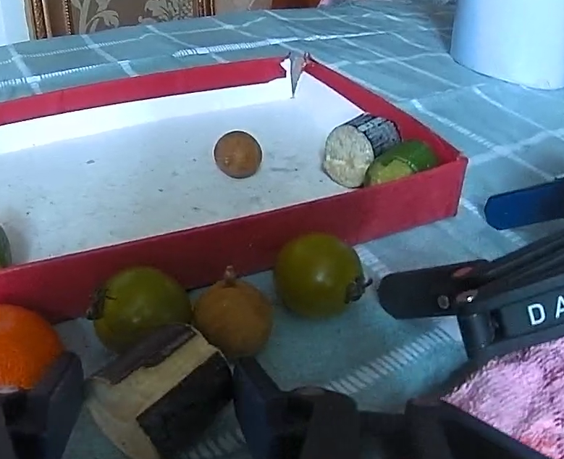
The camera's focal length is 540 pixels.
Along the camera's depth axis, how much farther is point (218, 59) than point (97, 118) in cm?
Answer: 16.9 cm.
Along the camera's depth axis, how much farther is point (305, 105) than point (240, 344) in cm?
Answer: 22.1 cm.
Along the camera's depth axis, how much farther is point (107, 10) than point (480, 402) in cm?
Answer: 69.9 cm.
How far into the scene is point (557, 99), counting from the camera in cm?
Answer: 49.9 cm.
